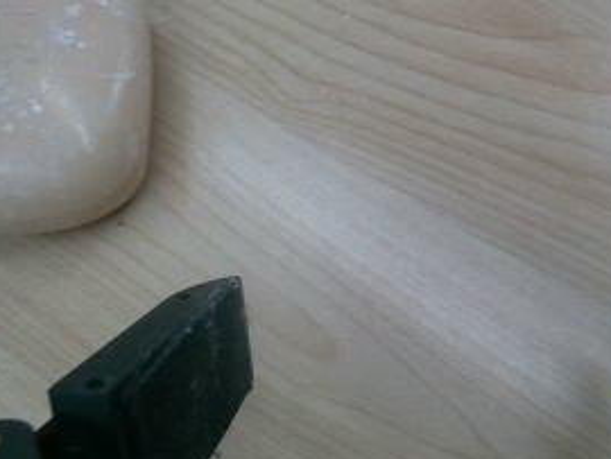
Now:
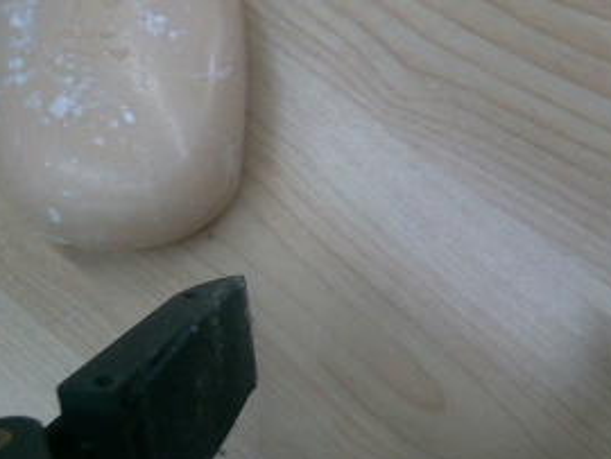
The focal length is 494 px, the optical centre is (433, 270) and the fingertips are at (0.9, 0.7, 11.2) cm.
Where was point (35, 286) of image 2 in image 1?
out of view
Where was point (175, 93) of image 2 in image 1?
[80, 90]
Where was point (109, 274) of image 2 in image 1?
[22, 262]
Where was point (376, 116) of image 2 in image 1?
[273, 116]
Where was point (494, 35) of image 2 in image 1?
[375, 48]
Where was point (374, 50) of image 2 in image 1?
[271, 66]
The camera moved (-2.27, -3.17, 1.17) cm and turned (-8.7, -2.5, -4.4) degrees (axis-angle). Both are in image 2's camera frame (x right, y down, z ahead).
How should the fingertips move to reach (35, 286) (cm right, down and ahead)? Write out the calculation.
In image 1: out of view, so can't triangulate
Depth by eye ≈ 12.1 cm
Right of the camera ≈ -9.9 cm
Down from the camera ≈ 0.4 cm
From the fingertips = (right, down, depth) - fingertips = (-9.9, 0.4, 12.1) - (0.9, 0.7, 11.2) = (-10.8, -0.3, 0.9) cm
Between the fingers? no
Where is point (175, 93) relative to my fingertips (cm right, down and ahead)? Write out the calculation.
In image 1: (80, 90)
Lens distortion: small
With the camera's turn undone = (80, 90) rotated by (8.7, 2.5, 4.4) degrees = (105, -21)
Shift in y = -21 - 93 = -114 px
Pixels from centre = -21 - 270 = -291 px
Depth = (focal length * move down - pixels from centre * move ahead) / shift = (494 * (-3.17) - (-291) * 1.17) / (-114) = (-1565.98 - (-340.47)) / (-114) = -1225.51 / (-114) = 10.8 cm
Right of the camera = (x - centre x) * depth / focal length = (175 - 433) * 10.8 / 494 = -5.6 cm
Down from the camera = (y - centre y) * depth / focal length = (93 - 270) * 10.8 / 494 = -3.9 cm
From the fingertips = (right, down, depth) - fingertips = (-5.6, -3.9, 10.8) - (0.9, 0.7, 11.2) = (-6.5, -4.6, -0.4) cm
Between the fingers? no
